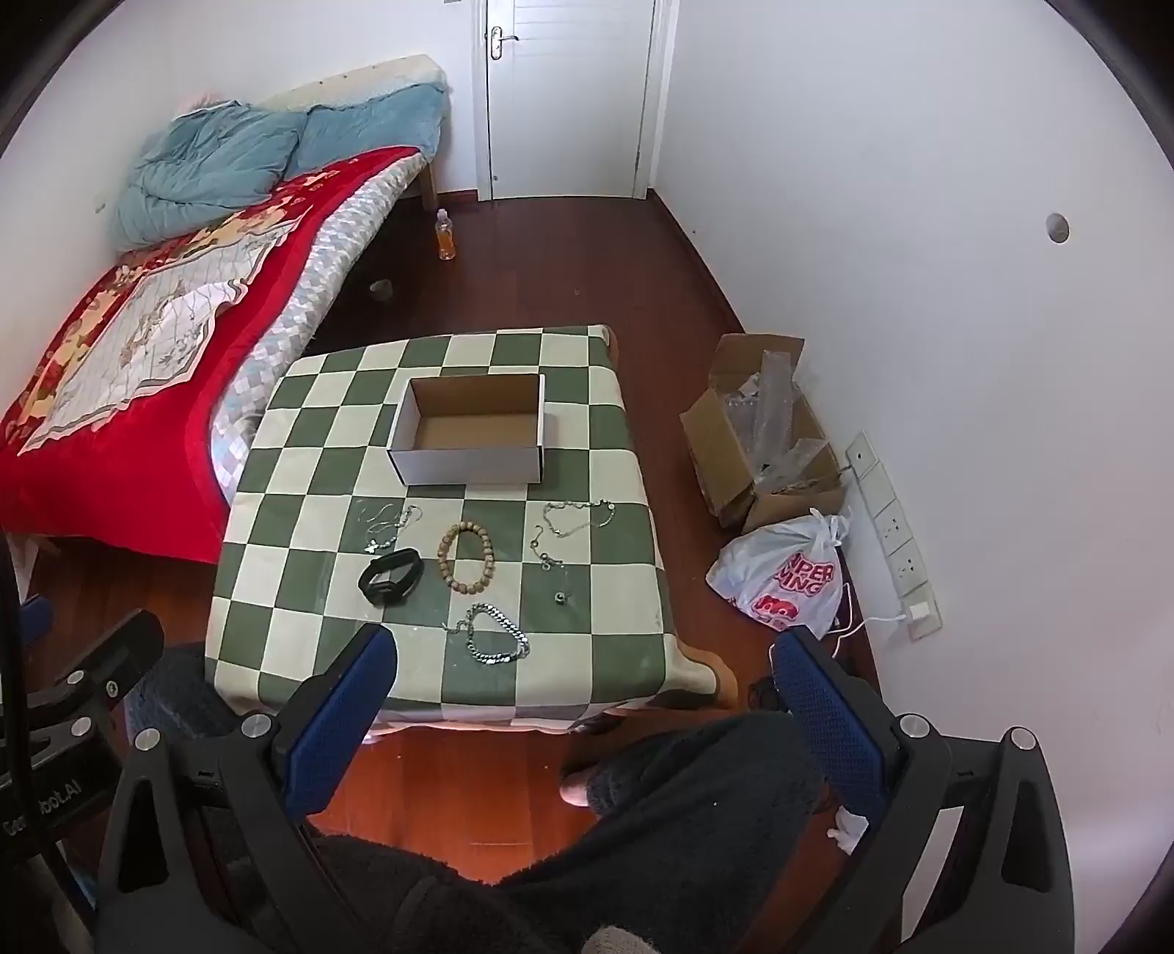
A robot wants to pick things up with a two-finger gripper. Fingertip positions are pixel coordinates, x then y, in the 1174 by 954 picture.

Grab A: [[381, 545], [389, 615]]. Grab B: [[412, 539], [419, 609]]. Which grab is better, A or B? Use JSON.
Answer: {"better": "A", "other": "slips"}

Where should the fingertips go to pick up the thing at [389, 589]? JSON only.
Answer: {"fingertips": [[384, 552], [401, 603]]}

